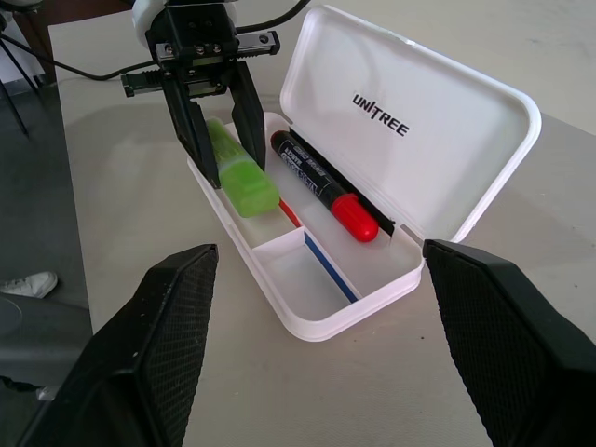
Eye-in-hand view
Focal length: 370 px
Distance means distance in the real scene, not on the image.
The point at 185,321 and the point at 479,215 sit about 17.3 cm from each other.
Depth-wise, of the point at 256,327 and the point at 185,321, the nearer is the point at 185,321.
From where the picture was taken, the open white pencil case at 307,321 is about 18.4 cm away.
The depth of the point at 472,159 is 19.6 cm.
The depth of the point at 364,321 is 20.2 cm.
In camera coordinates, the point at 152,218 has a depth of 26.8 cm.
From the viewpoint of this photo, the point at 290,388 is 17.9 cm away.
